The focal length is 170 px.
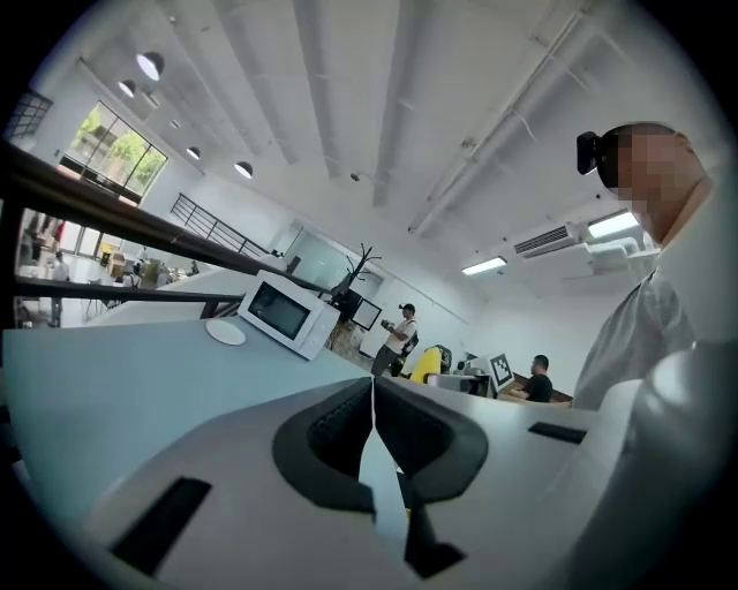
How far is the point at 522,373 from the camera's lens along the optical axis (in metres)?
2.41

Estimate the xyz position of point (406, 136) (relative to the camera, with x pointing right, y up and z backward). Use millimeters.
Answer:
(552, 2457, -2118)

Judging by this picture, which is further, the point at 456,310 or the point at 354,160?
the point at 456,310

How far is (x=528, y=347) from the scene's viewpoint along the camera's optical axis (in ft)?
8.38

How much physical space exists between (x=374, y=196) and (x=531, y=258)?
3.48 meters

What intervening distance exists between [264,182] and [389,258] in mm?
4422

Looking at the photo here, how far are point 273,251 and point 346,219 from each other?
224.9 cm

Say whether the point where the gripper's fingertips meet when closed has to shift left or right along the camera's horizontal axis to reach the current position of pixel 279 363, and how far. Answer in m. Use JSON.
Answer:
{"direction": "left", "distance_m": 0.353}

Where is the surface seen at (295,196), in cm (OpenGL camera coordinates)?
(-210.7, 277.4, -430.0)

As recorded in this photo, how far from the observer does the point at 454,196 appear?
2447 millimetres

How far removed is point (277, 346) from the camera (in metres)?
0.70

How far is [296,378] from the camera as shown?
0.57 meters

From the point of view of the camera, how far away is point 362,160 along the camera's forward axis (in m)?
3.18

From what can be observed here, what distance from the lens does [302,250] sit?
5.07 meters

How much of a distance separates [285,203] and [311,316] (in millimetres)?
4927

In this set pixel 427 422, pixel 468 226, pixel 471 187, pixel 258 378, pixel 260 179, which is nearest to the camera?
pixel 427 422

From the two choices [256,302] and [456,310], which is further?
[456,310]

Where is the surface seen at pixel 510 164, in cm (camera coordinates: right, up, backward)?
(173.4, 163.1, -151.0)

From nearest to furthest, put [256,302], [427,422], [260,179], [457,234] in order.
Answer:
[427,422] < [256,302] < [457,234] < [260,179]

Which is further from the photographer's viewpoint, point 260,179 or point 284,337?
point 260,179

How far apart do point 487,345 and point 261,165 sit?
819.9 centimetres

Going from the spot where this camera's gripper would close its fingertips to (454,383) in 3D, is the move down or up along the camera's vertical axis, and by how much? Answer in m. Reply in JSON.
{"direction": "down", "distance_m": 0.086}

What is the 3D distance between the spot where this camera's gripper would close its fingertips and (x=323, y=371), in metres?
0.73

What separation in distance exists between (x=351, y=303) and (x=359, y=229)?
263.2cm

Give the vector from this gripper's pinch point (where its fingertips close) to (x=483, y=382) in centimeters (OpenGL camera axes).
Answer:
(18.7, -9.7, -14.2)

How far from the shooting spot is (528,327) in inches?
108.30

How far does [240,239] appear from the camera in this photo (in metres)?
4.19
